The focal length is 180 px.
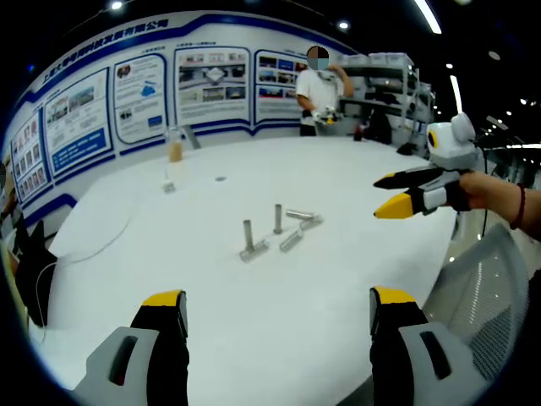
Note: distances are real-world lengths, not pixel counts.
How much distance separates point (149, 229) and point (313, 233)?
35.5cm

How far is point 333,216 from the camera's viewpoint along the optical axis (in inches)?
15.12

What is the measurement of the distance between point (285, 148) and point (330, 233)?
2.401 ft

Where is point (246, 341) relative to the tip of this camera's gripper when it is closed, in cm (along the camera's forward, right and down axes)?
(4.6, -3.6, 9.5)

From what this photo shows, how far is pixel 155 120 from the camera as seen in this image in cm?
155.6

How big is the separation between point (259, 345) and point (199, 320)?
0.266 feet

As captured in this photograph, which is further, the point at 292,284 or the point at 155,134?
the point at 155,134

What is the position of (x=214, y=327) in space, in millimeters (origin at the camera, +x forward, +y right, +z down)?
(173, -74, 147)

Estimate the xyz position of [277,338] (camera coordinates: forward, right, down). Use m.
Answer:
(0.166, 0.003, 0.151)

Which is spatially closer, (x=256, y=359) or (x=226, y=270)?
(x=256, y=359)

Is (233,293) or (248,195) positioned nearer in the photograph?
(233,293)

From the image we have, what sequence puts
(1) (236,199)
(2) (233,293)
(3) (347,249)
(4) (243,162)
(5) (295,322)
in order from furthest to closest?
(4) (243,162) > (1) (236,199) > (3) (347,249) > (2) (233,293) > (5) (295,322)

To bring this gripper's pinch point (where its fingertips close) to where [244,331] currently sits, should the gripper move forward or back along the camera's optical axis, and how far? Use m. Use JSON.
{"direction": "forward", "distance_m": 0.057}

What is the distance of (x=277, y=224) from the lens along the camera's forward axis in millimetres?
323

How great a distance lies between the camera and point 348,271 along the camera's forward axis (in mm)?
251

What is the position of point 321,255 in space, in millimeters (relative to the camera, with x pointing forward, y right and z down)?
(285, 78, 80)

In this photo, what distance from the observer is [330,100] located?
1426 mm

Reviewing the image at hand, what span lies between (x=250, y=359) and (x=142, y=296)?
18.3 cm

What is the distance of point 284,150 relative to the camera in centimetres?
91.4

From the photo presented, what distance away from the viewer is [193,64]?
142.0 cm

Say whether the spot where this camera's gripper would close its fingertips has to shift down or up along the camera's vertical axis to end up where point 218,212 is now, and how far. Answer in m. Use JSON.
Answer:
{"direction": "up", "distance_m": 0.046}

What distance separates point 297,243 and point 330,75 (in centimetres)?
170.0

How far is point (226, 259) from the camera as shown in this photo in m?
0.275

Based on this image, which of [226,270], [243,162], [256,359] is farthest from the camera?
[243,162]

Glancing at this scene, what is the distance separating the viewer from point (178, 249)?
0.941 feet

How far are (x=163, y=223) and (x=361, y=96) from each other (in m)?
2.806

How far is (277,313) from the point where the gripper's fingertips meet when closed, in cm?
11.0
